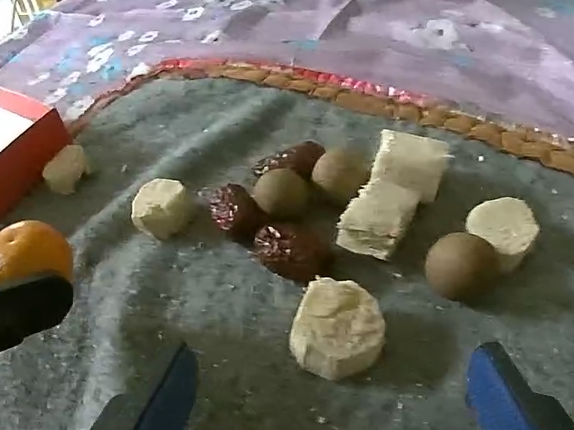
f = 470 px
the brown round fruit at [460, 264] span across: 24 millimetres
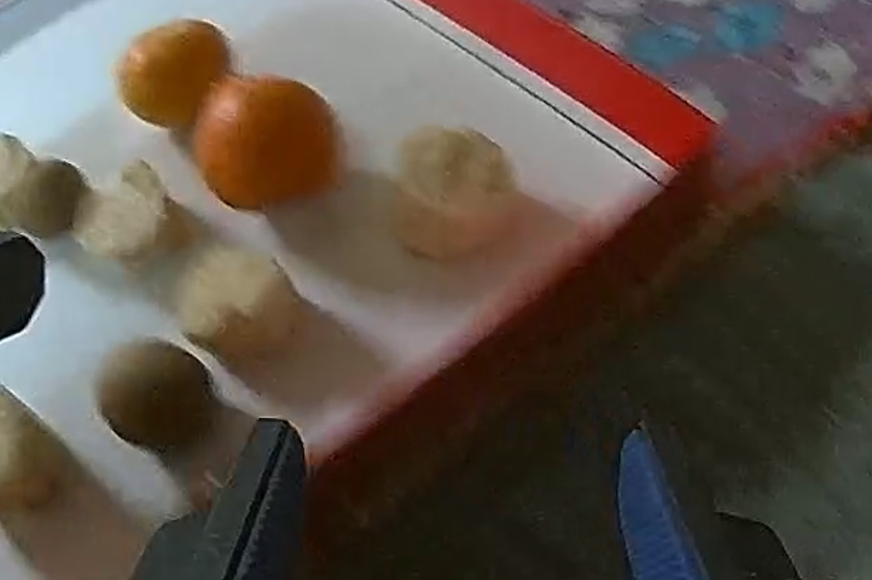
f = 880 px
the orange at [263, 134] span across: 36 millimetres
